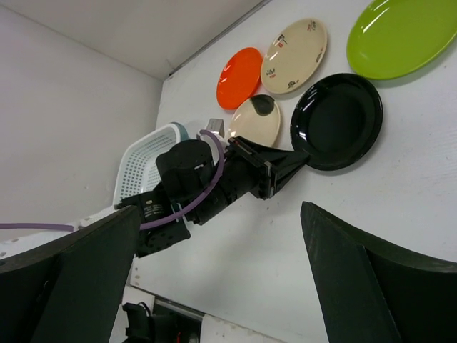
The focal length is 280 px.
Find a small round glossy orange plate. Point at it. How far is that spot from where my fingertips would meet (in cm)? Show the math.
Where the fingertips would meet: pixel (220, 210), depth: about 14.9 cm
Small round glossy orange plate: pixel (238, 82), depth: about 65.4 cm
Ahead = object depth - fingertip depth = 65.4 - 14.9 = 50.5 cm
Right of the fingertips: about 2.6 cm
Down from the fingertips: about -23.0 cm
Total distance = sqrt(ahead^2 + right^2 + down^2) = sqrt(50.5^2 + 2.6^2 + (-23.0)^2) = 55.6 cm
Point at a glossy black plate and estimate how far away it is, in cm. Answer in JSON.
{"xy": [337, 118], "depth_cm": 43.7}
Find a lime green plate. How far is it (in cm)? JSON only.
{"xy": [397, 36], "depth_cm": 39.6}
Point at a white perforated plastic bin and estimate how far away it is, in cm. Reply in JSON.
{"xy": [138, 176], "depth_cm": 90.5}
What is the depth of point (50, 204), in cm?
76.5
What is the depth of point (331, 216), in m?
0.118
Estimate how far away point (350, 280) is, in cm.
8.8
